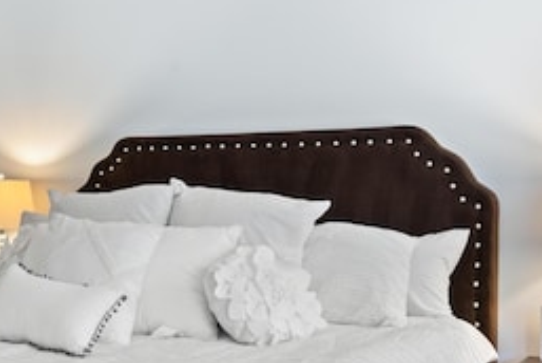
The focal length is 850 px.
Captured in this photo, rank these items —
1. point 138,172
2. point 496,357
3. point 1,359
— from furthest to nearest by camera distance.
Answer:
point 138,172 → point 496,357 → point 1,359

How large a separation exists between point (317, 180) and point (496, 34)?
861 mm

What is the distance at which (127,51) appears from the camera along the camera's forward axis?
4.02 meters

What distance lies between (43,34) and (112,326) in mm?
2204

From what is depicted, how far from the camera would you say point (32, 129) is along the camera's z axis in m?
4.30

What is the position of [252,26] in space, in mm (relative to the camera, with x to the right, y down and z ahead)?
(-90, -673, 3726)

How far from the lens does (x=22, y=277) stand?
8.70 feet

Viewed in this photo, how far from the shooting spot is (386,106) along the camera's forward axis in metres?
3.48

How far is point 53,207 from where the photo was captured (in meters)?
3.59

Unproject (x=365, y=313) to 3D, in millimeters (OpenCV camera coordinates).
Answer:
(310, 443, 2899)

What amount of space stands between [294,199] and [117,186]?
94cm

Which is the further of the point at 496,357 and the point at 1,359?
the point at 496,357

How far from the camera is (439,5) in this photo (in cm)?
338

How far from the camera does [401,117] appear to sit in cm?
345

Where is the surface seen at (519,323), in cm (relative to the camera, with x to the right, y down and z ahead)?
(89, 52, 324)

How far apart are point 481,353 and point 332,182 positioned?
0.90 m

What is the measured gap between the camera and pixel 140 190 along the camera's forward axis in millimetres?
3408

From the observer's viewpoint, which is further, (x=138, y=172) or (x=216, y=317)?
(x=138, y=172)

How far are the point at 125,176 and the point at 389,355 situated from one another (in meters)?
1.91

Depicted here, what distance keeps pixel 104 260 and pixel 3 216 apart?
4.99 ft

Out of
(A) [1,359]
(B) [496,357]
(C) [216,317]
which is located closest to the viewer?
(A) [1,359]

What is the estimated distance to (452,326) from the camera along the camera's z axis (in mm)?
2944

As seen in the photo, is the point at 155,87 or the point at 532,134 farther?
the point at 155,87
